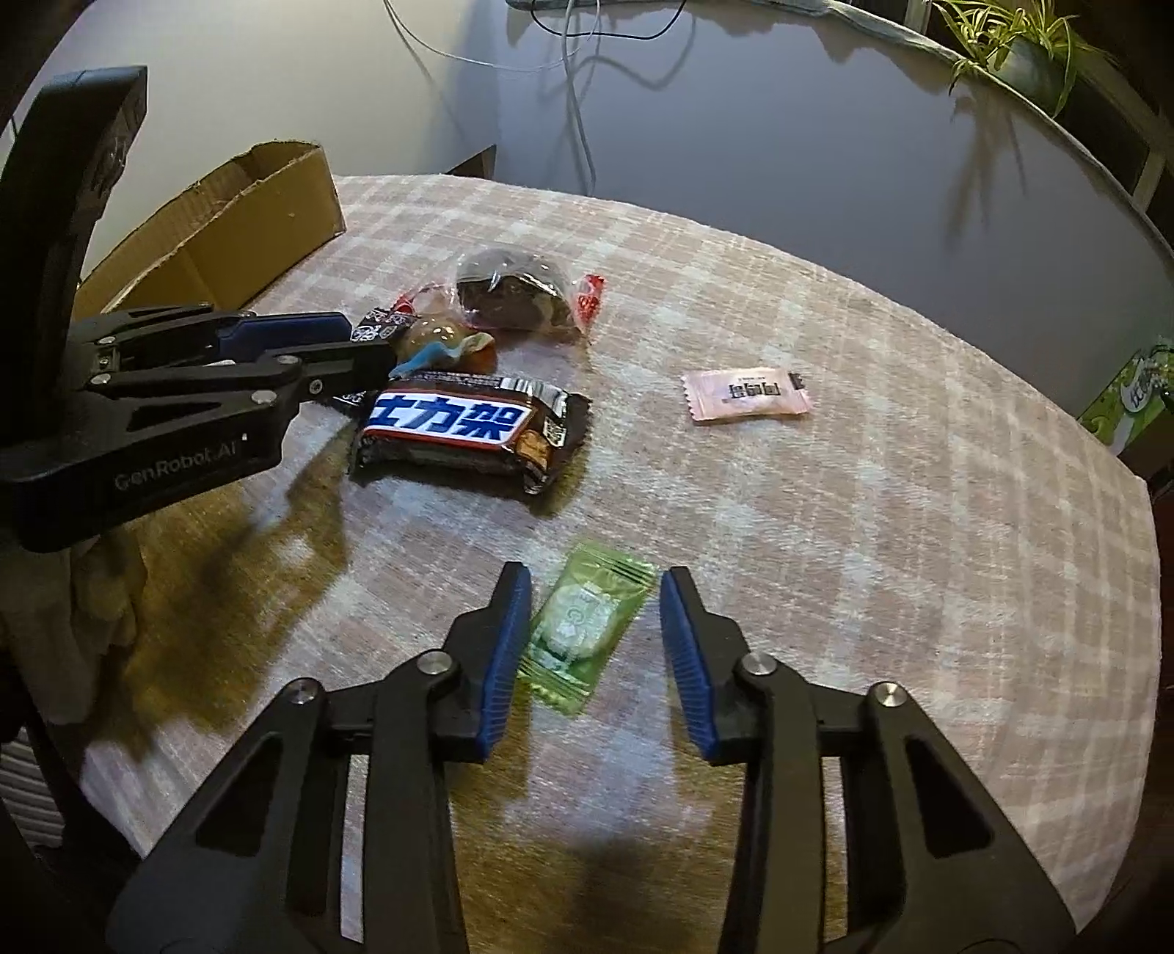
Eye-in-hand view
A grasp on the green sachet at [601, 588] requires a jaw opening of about 2.3 centimetres.
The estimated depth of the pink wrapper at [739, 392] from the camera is 15.8 centimetres.
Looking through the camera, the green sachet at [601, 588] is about 12.5 centimetres away.
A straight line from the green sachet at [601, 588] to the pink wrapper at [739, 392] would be 8.7 centimetres long.
